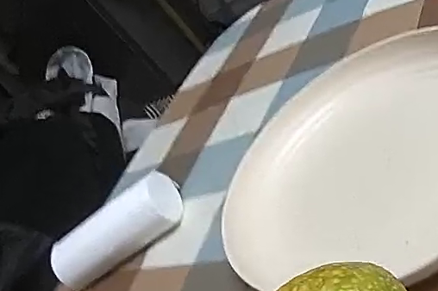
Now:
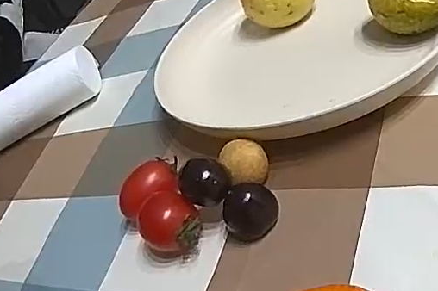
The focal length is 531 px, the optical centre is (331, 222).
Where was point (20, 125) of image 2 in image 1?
[103, 259]
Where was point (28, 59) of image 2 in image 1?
[127, 153]
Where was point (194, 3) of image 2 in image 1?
[269, 103]
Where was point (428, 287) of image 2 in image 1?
out of view
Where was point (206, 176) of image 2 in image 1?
out of view
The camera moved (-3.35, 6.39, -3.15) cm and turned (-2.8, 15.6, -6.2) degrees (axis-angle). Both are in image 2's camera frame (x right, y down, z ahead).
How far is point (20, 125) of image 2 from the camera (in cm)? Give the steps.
Match in image 1: (103, 259)
Lens distortion: too large to triangulate
Depth by eye ≈ 36.8 cm
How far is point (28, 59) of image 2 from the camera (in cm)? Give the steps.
Match in image 1: (127, 153)
Lens distortion: too large to triangulate
Depth by eye ≈ 77.3 cm
